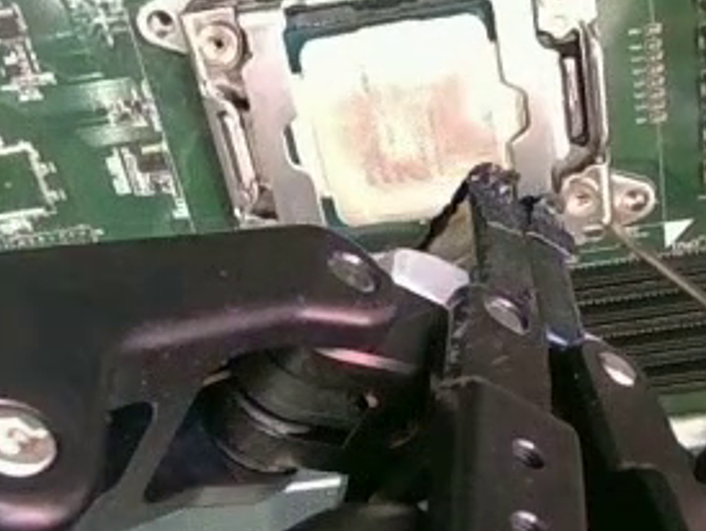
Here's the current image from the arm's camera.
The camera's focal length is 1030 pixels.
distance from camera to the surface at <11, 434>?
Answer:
I'd estimate 7.1 cm.
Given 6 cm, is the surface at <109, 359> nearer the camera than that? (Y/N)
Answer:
N
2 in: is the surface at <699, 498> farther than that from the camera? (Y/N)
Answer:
Y
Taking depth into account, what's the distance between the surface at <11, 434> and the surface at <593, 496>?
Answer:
Best guess: 6.0 cm.
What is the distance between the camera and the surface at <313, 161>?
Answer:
The camera is 22.2 cm from the surface at <313, 161>.
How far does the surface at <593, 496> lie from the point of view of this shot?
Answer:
Approximately 10.4 cm.
